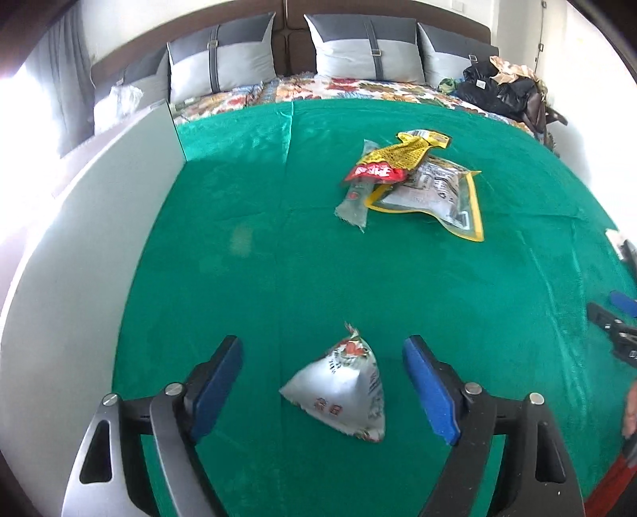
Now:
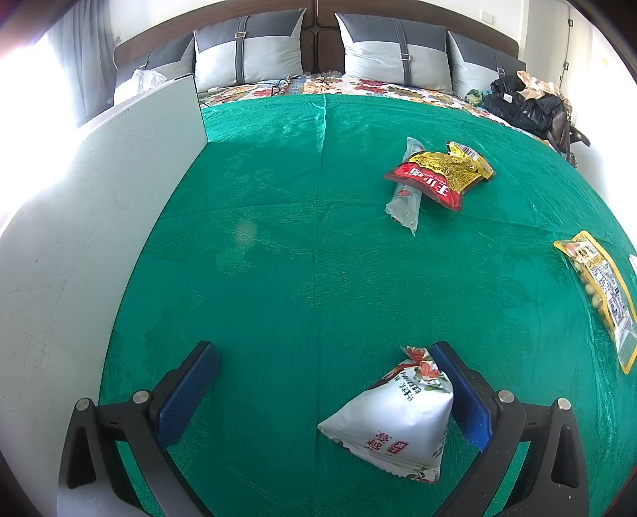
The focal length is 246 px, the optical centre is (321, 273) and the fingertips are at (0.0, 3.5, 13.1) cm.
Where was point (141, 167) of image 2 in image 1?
[129, 194]
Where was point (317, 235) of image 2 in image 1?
[280, 240]
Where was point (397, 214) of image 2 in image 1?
[345, 215]
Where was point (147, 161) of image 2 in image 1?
[134, 188]
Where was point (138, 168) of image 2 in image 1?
[127, 195]
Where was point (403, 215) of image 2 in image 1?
[351, 215]
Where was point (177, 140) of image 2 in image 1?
[158, 165]
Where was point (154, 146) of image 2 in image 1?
[139, 174]
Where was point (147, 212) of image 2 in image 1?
[138, 232]
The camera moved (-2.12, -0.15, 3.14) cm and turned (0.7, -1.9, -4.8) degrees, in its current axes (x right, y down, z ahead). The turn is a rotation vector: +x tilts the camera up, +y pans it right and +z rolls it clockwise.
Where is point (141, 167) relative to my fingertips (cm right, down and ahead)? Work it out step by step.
Match in image 1: (129, 194)
Lens distortion: too large to triangulate
Depth by eye ≈ 14.1 cm
Right of the camera ≈ -14.1 cm
Down from the camera ≈ -8.4 cm
From the fingertips = (right, down, depth) - fingertips = (-14.1, -8.4, 14.1) - (0.0, 3.5, 13.1) = (-14.1, -11.9, 1.0) cm
Between the fingers? no
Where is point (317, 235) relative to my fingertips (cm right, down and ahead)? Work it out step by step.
Match in image 1: (280, 240)
Lens distortion: small
Corrected for the turn = (280, 240) rotated by (-0.7, 1.9, 4.8) degrees = (291, 240)
Shift in x = 291 - 317 = -26 px
Pixels from centre = 291 - 321 = -30 px
Depth = (focal length * move right - pixels from centre * move ahead) / shift = (246 * (-2.12) - (-30) * 3.14) / (-26) = (-521.52 - (-94.2)) / (-26) = -427.32 / (-26) = 16.4 cm
Right of the camera = (x - centre x) * depth / focal length = (317 - 321) * 16.4 / 246 = -0.3 cm
Down from the camera = (y - centre y) * depth / focal length = (235 - 273) * 16.4 / 246 = -2.5 cm
From the fingertips = (right, down, depth) - fingertips = (-0.3, -2.5, 16.4) - (0.0, 3.5, 13.1) = (-0.3, -6.0, 3.3) cm
Between the fingers? no
